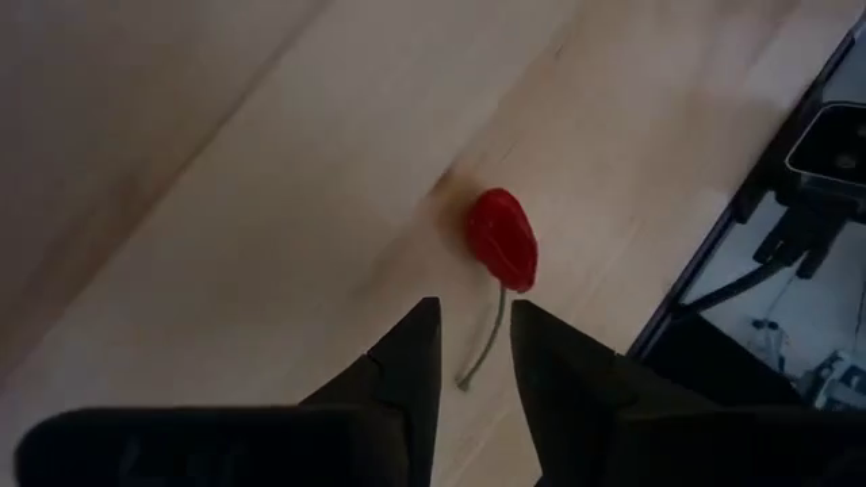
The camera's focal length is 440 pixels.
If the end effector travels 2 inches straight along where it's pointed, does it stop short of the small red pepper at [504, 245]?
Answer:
Nope
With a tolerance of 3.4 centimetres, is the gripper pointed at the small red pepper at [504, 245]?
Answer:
Yep
